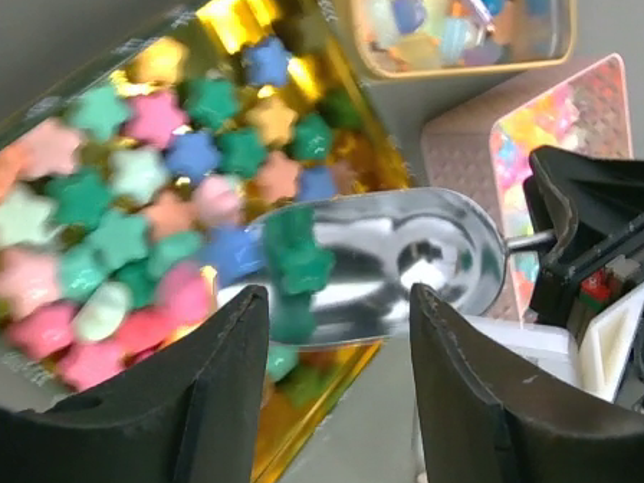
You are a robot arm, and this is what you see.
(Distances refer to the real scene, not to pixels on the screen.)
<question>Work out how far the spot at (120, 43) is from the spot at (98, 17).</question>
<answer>approx. 0.5 in</answer>
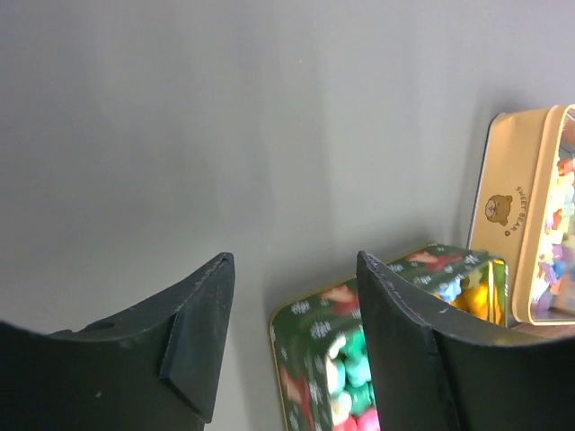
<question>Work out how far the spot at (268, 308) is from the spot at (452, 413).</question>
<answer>approx. 6.2 in</answer>
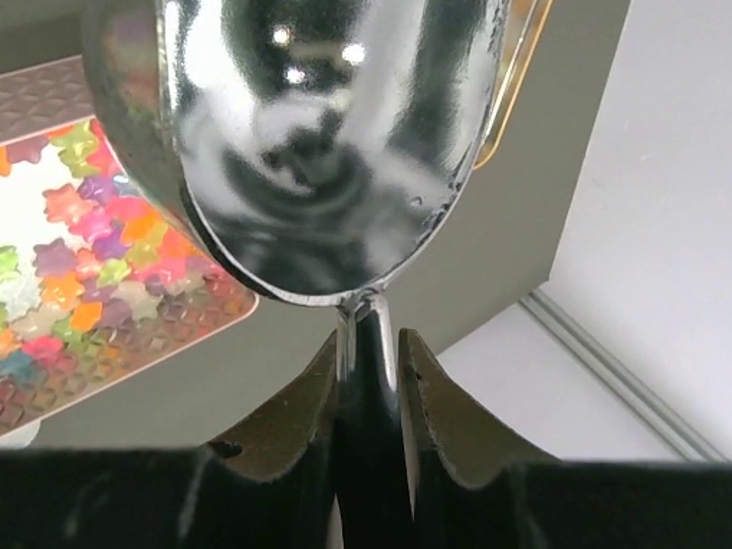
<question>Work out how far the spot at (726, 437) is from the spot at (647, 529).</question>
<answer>approx. 30.3 in</answer>
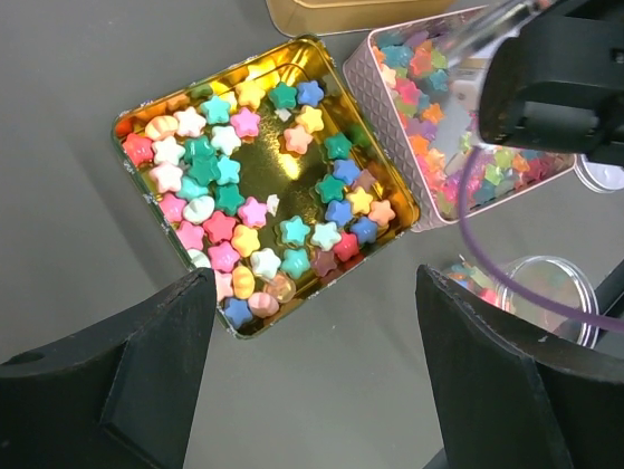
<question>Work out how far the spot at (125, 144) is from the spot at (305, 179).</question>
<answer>approx. 5.5 in</answer>
